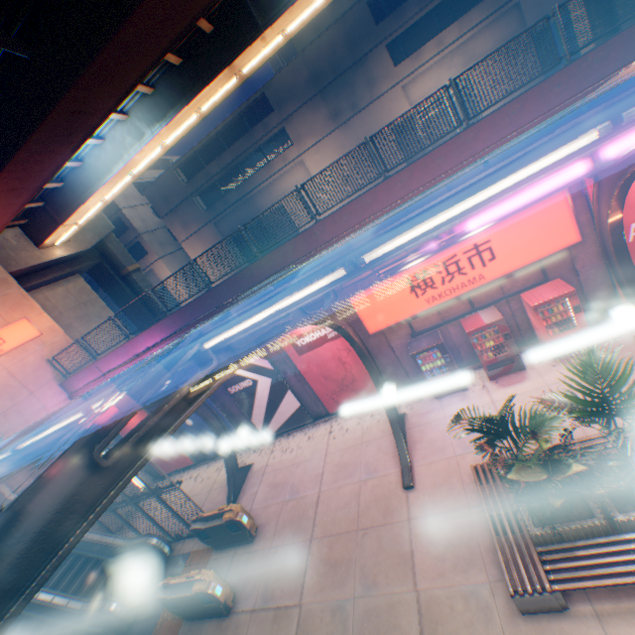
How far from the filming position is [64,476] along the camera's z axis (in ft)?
7.86

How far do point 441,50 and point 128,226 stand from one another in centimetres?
3258

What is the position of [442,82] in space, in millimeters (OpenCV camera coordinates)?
(9670, -18223, 24656)

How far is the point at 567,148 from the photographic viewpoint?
102 inches

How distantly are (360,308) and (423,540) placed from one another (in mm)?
6617

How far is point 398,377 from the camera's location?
12211 millimetres

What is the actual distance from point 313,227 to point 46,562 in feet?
31.2

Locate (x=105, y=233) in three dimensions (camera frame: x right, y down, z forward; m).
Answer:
(-14.90, -5.90, 22.33)

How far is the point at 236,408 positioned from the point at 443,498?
929 centimetres

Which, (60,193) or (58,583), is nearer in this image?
(58,583)

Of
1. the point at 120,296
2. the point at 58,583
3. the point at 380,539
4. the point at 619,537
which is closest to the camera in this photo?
the point at 619,537

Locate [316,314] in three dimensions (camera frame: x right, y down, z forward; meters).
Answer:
(-0.04, -0.09, 8.23)

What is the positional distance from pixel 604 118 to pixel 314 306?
926 cm

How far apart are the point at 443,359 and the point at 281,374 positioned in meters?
6.29

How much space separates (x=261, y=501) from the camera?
11.6m

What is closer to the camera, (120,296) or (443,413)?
(443,413)

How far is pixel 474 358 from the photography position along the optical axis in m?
11.3

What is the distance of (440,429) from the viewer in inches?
390

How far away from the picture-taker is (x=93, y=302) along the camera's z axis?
72.8 feet

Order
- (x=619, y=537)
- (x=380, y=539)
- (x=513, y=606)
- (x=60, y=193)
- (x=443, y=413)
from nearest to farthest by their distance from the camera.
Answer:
1. (x=619, y=537)
2. (x=513, y=606)
3. (x=380, y=539)
4. (x=443, y=413)
5. (x=60, y=193)

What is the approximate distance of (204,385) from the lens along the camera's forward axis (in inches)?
156

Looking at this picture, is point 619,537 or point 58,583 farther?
point 58,583

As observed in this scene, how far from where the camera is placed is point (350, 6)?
23406 mm
